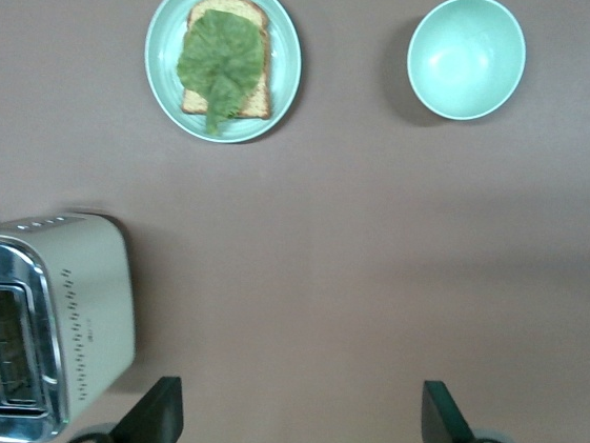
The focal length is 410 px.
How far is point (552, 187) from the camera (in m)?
0.553
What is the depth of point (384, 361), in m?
0.625
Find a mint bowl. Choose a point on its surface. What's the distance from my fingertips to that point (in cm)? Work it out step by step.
Where the fingertips would meet: at (302, 402), depth ≈ 16.4 cm
Mint bowl: at (466, 58), depth ≈ 50.9 cm
Forward = object depth − fingertip depth = 50.9 − 16.4 = 34.5 cm
Right of the fingertips ≈ 18.4 cm
Down from the fingertips ≈ -30.1 cm
Total distance = √(forward² + right² + down²) = √(34.5² + 18.4² + (-30.1)²) = 49.3 cm
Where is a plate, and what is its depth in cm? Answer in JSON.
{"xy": [163, 43], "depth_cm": 52.0}
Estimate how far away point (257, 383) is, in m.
0.646
